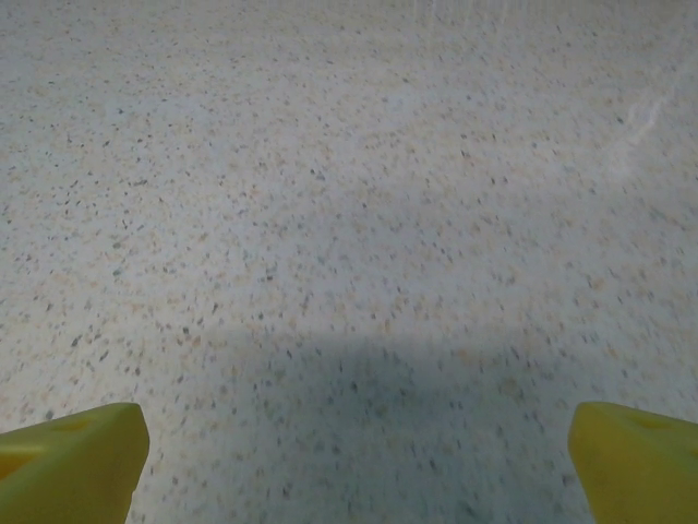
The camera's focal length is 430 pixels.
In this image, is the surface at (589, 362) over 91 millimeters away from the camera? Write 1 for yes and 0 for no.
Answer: 1
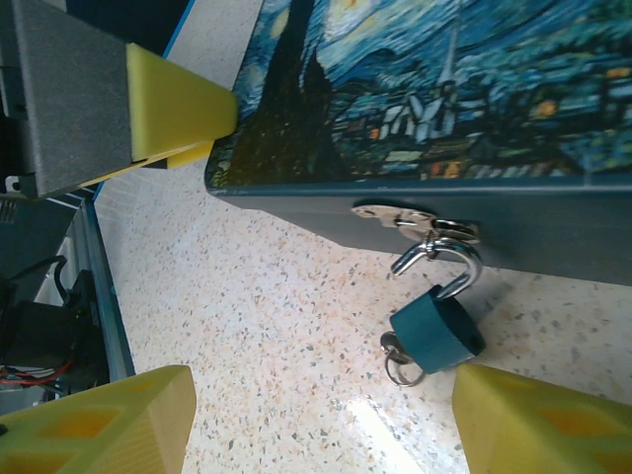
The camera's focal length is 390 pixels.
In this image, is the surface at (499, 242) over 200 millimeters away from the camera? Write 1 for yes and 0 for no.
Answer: 0
